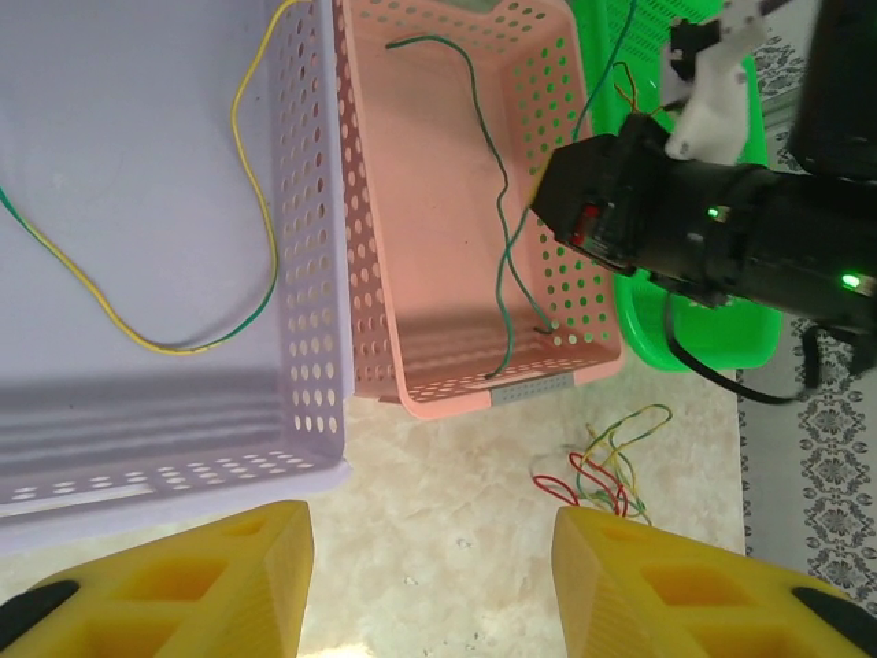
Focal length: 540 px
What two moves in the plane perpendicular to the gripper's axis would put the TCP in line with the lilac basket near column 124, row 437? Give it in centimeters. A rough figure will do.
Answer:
Left 17 centimeters / down 11 centimeters.
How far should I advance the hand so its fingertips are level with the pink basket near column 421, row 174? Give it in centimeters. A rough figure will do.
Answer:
Around 36 centimeters.
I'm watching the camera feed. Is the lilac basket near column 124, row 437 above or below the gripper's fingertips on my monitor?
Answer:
Above.
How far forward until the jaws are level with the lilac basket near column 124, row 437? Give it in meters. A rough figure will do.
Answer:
Around 0.17 meters.
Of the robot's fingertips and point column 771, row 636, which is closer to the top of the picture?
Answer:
The robot's fingertips.
